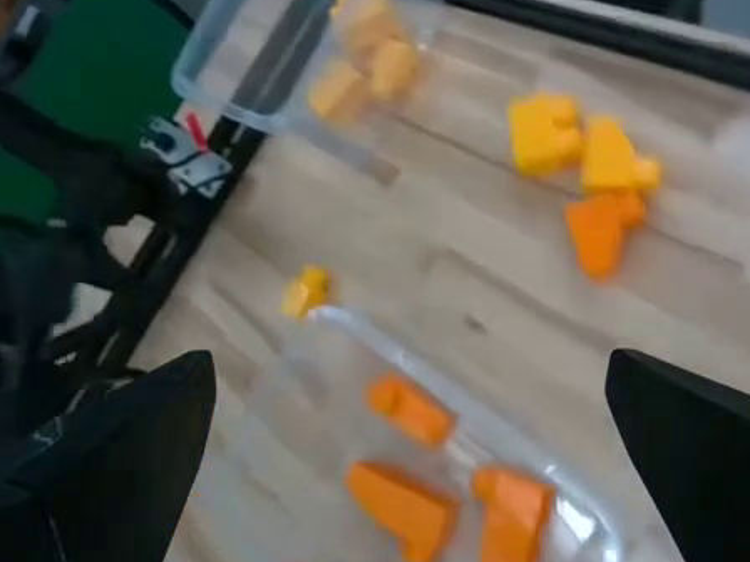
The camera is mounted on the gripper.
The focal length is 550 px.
The orange block seen at 399,398 lies ahead of the gripper tips, along the gripper axis, by 317 mm.
